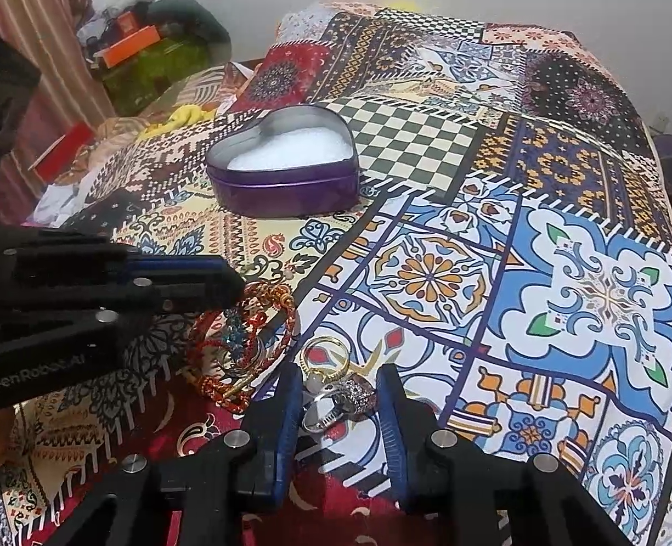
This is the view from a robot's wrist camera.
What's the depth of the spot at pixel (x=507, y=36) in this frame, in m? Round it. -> About 0.53 meters.
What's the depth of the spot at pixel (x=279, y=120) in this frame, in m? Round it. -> About 0.24 meters.
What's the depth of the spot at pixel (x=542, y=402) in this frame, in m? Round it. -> About 0.11 meters.
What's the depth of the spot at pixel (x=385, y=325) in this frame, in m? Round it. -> About 0.15 meters.
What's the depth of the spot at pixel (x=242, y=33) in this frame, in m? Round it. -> About 1.37 meters.
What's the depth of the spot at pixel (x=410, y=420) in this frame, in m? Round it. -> About 0.08 meters.
